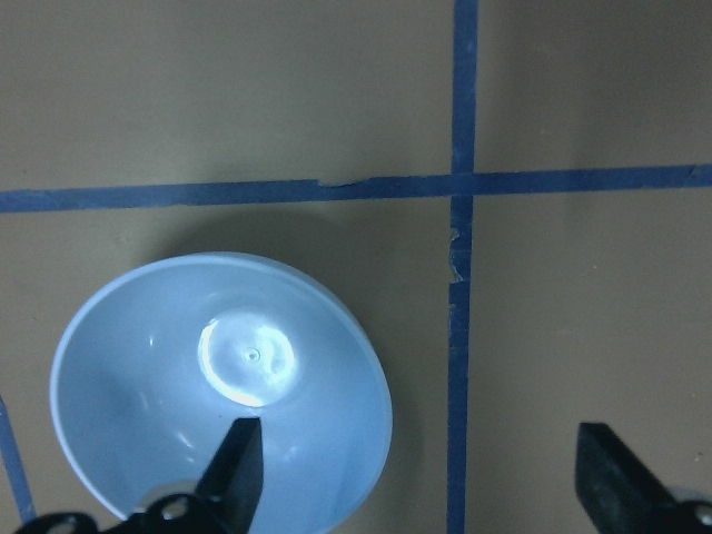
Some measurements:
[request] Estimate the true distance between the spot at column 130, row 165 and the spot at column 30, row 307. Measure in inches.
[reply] ~3.8in
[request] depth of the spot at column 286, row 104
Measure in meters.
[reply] Around 0.233m.
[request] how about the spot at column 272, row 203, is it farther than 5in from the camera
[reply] Yes.
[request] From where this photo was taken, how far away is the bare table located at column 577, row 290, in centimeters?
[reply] Maybe 25.5cm.
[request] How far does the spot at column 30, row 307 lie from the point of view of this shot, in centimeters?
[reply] It's roughly 27.0cm from the lens.
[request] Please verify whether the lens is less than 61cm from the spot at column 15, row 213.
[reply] Yes.
